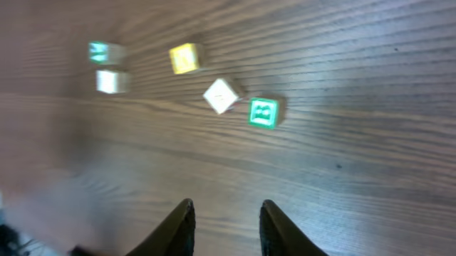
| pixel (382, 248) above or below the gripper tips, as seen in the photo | below |
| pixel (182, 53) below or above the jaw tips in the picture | above |
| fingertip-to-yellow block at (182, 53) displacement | left 51 millimetres, up 38 millimetres and forward 205 millimetres |
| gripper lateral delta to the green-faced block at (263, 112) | right 38 millimetres |
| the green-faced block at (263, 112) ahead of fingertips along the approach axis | 151 millimetres |
